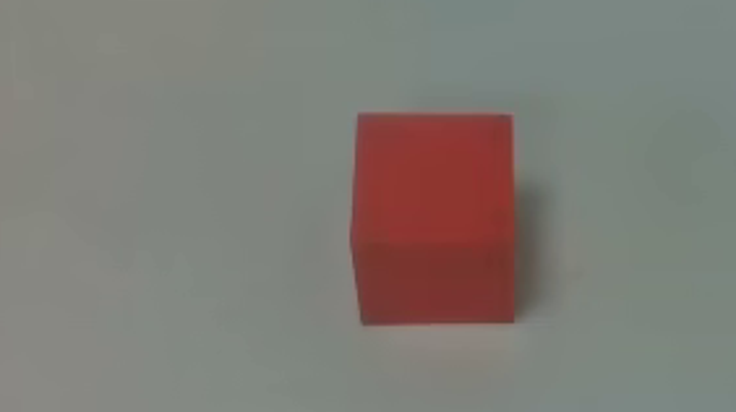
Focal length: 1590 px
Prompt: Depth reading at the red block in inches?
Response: 15

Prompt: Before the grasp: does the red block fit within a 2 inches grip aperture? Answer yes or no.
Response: yes

